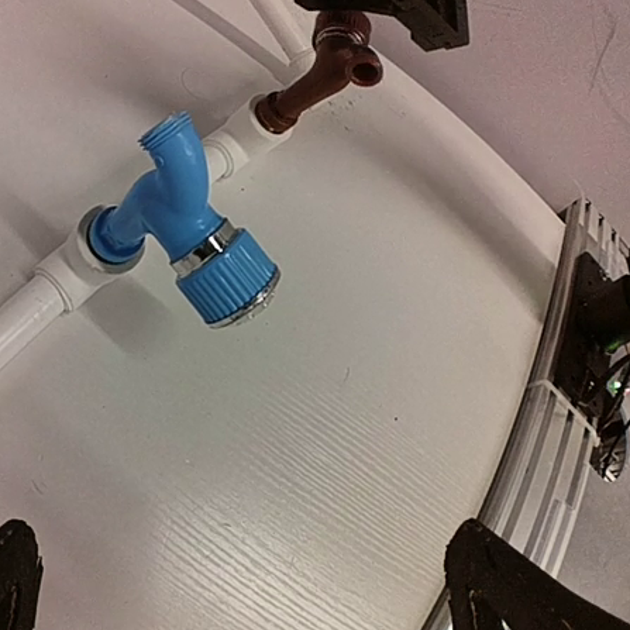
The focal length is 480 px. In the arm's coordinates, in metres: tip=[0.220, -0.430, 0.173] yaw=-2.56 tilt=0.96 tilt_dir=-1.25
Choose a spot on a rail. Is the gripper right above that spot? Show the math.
Rail: at (537, 423)
Spot straight below the gripper: (141, 537)
Gap right in the picture ≈ 0.312 m
Gap up in the picture ≈ 0.072 m
Picture right, in the arm's axes = (cos(yaw), sin(yaw)) = (cos(-2.56), sin(-2.56)) = (-0.836, -0.549)
Picture up, in the arm's axes = (-sin(yaw), cos(yaw)) = (0.549, -0.836)
Move = gap right · picture right + gap up · picture up = 0.312 · (-0.836, -0.549) + 0.072 · (0.549, -0.836) = (-0.221, -0.231) m
New position = tip + move = (0.220, -0.430) + (-0.221, -0.231) = (-0.001, -0.661) m
Distance to move = √((-0.221)² + (-0.231)²) = 0.320 m
Lined up (within 0.02 m)? 0.320 ≥ 0.02, so no
